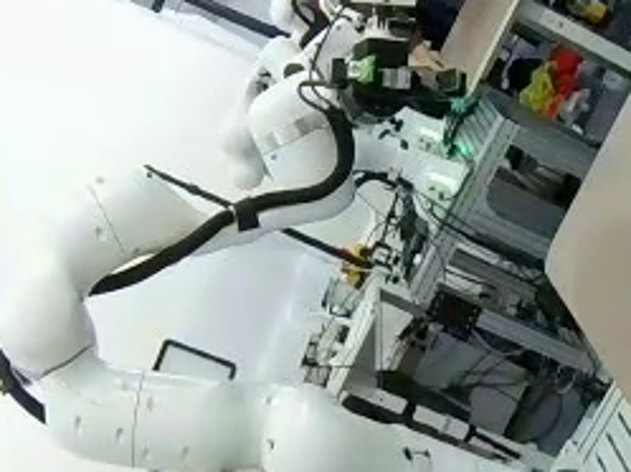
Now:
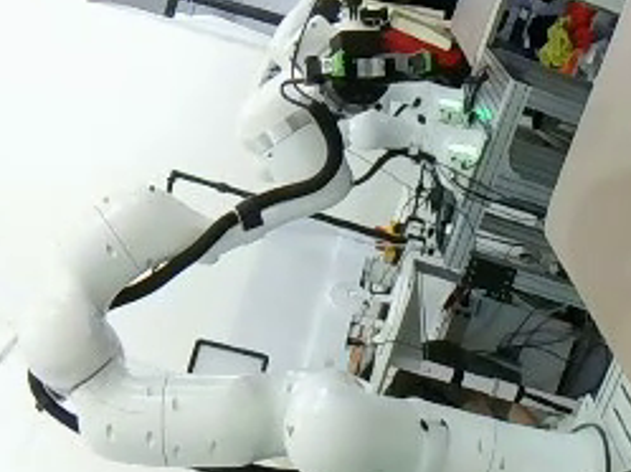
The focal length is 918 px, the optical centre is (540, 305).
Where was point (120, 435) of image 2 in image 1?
[88, 428]
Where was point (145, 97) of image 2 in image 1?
[122, 89]
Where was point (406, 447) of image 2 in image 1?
out of view
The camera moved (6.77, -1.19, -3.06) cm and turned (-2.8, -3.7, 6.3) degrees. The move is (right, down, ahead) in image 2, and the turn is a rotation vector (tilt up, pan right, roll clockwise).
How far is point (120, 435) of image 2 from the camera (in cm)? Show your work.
Same point in image 1: (88, 428)
Lens distortion: too large to triangulate
Depth ~ 97.6 cm
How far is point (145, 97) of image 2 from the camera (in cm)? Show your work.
Same point in image 1: (122, 89)
Lens distortion: too large to triangulate
Depth ~ 399.3 cm
